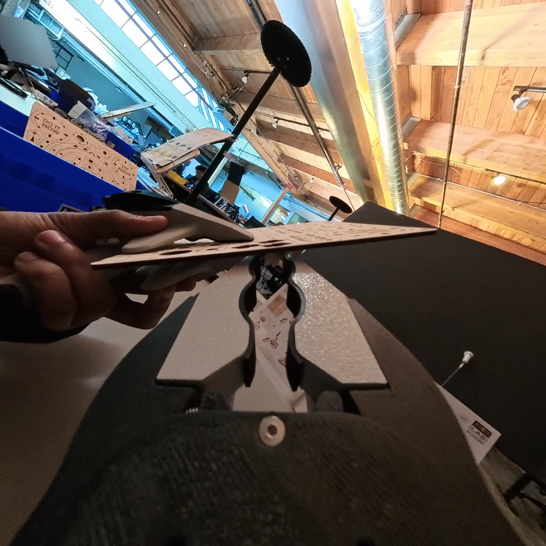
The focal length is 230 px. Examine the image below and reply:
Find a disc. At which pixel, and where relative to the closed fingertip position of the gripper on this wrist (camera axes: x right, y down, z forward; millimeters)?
(285,53), offset (78, -1367, 1288)

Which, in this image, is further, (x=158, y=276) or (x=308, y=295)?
(x=158, y=276)

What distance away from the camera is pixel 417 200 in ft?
16.096

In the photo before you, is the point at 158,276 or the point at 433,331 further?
the point at 433,331

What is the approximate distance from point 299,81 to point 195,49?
4.979m

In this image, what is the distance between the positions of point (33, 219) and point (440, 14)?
3.485 meters

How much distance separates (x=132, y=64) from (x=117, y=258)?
7083 mm

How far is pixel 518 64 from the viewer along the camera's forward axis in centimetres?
177.0

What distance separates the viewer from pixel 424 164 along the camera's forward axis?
3.853 metres

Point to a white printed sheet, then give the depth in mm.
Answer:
[274,319], 437 mm

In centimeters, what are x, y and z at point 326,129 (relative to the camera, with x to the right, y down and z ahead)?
(107.4, -286.8, 458.9)

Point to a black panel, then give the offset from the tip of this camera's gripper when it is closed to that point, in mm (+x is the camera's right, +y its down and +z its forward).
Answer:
[413,295], offset (247, 54, 248)

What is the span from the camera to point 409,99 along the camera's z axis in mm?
3070

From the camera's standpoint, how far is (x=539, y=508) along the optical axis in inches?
107.17

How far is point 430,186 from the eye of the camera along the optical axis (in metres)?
4.048

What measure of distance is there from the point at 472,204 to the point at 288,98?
3845mm

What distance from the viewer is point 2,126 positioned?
1.264 feet

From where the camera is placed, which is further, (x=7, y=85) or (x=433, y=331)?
(x=7, y=85)

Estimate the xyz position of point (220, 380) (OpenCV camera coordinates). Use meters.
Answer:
(-0.015, 0.031, 0.066)

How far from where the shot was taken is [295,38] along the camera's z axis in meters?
1.342

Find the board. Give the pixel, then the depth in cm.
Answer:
[325,239], 13.3 cm
